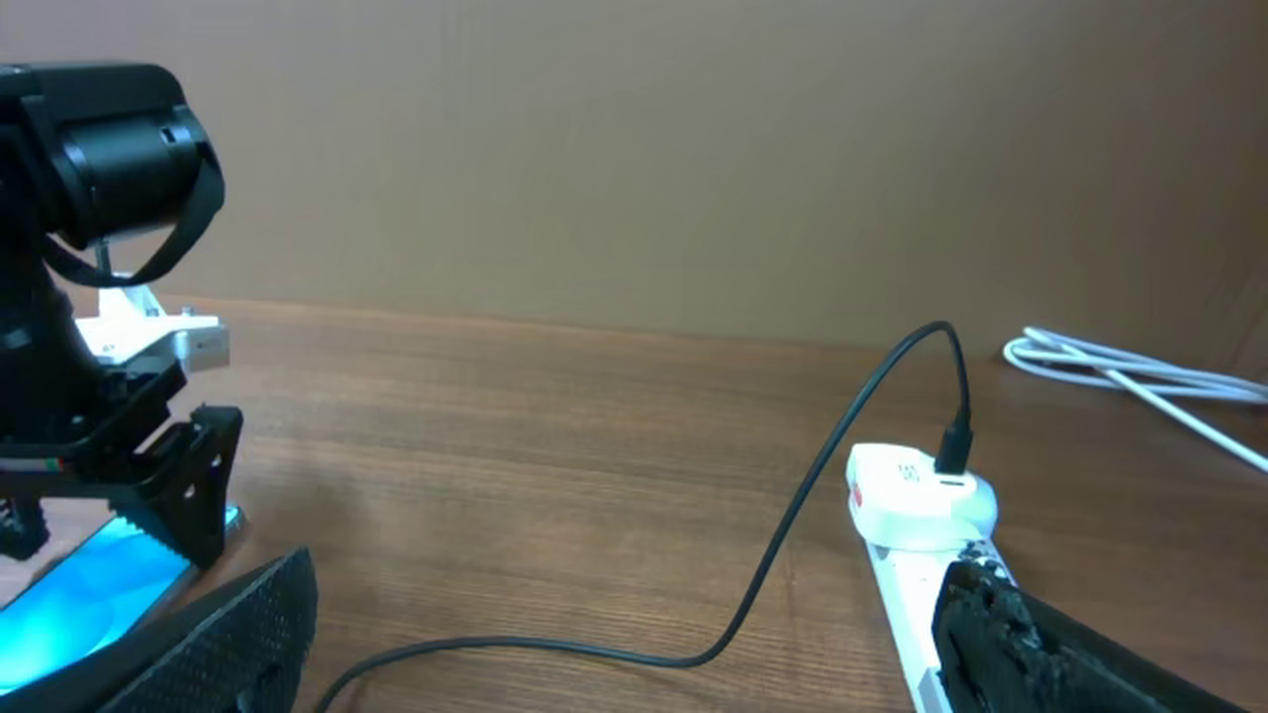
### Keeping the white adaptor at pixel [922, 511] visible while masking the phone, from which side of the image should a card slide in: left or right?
left

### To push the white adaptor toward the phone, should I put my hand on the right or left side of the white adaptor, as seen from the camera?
right

